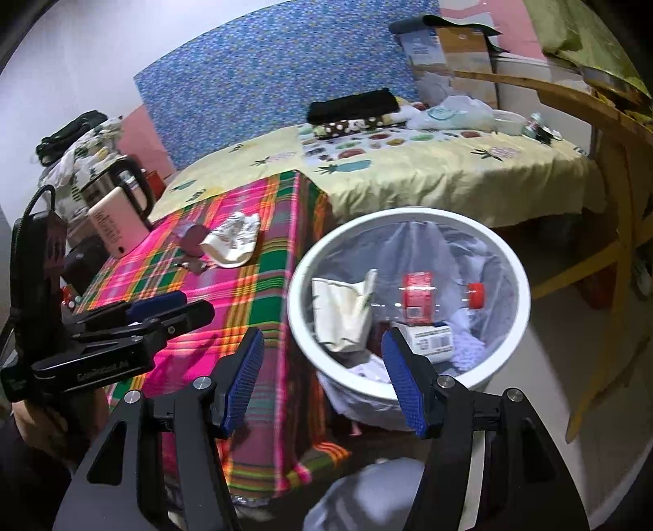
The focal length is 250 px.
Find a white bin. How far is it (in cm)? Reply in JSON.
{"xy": [518, 286], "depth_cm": 17.5}
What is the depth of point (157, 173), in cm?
134.2
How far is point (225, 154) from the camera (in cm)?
124.0
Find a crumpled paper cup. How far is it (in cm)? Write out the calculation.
Position in the image: (343, 315)
Opposite edges: (312, 313), (372, 313)
Size in pixels = 372 - 312 = 60 px
Physical size ≈ 5.7 cm
Distance from the camera = focal length · physical size / size in pixels = 250 · 5.7 / 60 = 23.8 cm
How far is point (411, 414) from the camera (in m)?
0.070
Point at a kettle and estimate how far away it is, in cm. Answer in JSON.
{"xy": [118, 192], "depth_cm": 43.4}
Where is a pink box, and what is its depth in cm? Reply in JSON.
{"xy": [114, 225], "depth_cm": 44.5}
